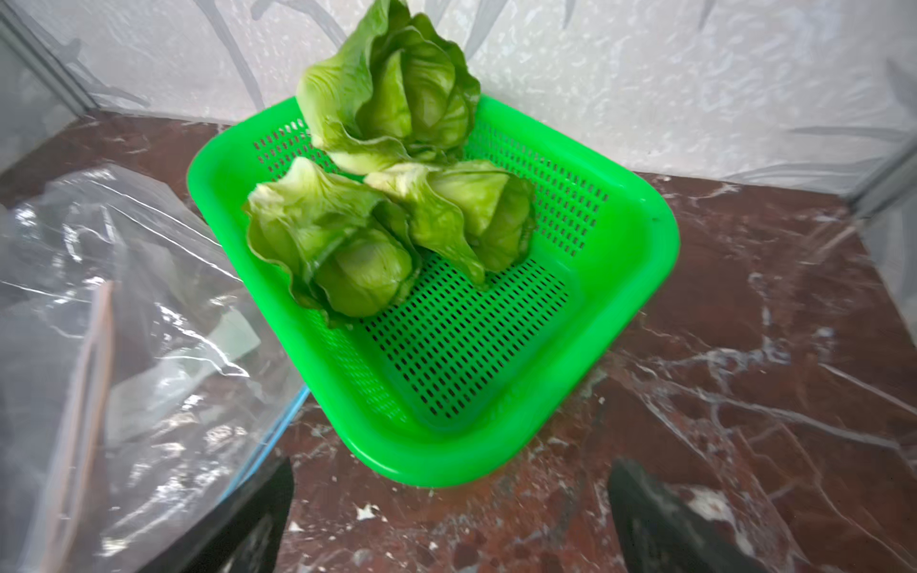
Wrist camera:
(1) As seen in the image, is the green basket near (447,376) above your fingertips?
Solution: Yes
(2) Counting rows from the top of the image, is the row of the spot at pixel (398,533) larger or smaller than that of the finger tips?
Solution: Larger
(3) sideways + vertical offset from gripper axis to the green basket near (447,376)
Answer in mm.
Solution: 3mm left; 98mm down
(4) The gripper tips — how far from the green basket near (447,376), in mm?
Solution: Around 181mm
